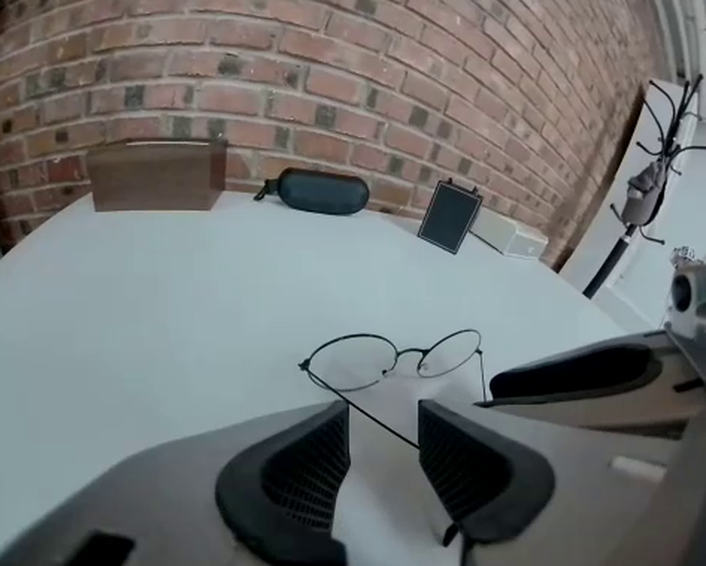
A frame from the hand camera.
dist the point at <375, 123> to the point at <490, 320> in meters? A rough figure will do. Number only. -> 0.43
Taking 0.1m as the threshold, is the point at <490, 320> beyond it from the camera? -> Yes.
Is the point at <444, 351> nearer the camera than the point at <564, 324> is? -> Yes.
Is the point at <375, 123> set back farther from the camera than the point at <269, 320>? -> Yes.
